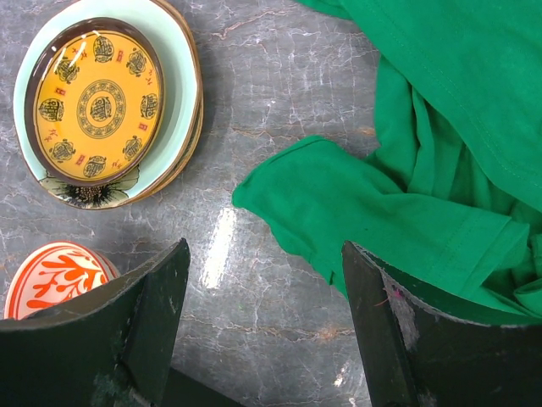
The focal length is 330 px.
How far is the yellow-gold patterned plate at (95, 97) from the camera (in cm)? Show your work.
Real size: about 15.1 cm
Edge pixels: (94, 19), (94, 185)
Size in pixels = 185 - 19 = 166 px
Depth = focal length * real size / size in pixels = 330 * 15.1 / 166 = 30.0 cm
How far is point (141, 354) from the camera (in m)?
0.09
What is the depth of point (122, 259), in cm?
32.5
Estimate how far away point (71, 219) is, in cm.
34.3
